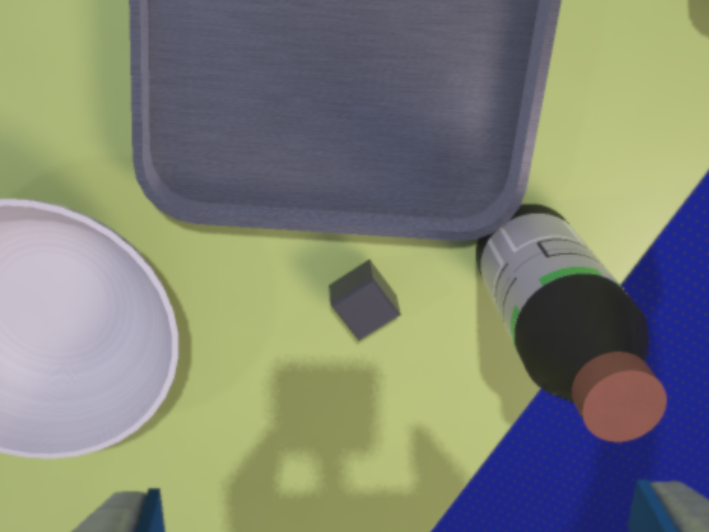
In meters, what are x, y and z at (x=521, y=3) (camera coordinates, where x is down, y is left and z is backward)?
(-0.119, -0.076, -0.365)

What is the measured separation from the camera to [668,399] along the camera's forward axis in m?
1.294

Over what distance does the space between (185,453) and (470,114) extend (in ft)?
0.811

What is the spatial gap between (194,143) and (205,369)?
127mm

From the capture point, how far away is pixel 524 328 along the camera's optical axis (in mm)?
326

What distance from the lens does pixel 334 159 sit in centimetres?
39.0

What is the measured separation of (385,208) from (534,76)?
0.094 meters

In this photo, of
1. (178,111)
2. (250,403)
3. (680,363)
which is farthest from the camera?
(680,363)

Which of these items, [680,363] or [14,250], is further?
[680,363]

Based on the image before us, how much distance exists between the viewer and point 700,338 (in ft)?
4.105

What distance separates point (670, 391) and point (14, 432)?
3.663 feet

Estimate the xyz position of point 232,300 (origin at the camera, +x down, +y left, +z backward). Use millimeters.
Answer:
(18, 64, -421)

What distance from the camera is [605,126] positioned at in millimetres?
394

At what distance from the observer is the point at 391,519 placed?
48.6cm

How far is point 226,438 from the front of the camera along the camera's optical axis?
1.497 feet

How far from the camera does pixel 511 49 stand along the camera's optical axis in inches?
14.70

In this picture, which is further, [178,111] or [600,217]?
[600,217]
